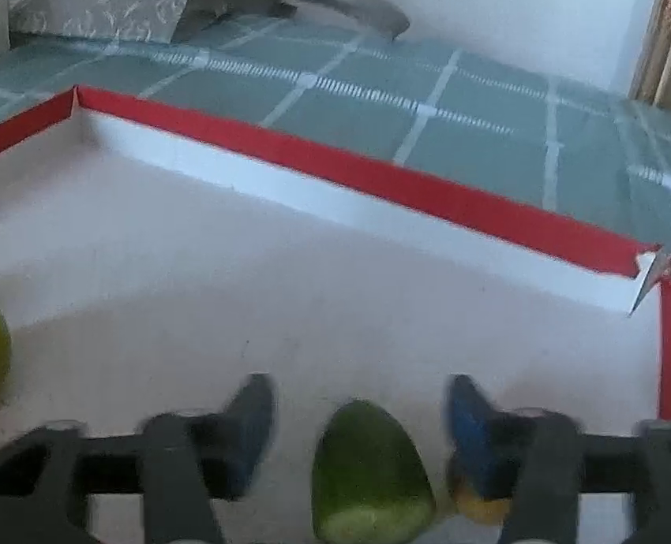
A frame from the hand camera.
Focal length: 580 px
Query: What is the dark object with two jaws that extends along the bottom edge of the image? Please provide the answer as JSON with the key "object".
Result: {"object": "gripper"}
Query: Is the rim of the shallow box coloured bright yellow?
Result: No, it is not.
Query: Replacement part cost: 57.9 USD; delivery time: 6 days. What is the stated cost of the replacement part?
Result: The replacement part costs 57.9 USD.
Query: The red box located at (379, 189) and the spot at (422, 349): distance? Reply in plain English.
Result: They're about 82 mm apart.
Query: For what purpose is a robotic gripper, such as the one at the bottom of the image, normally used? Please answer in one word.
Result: Grasping
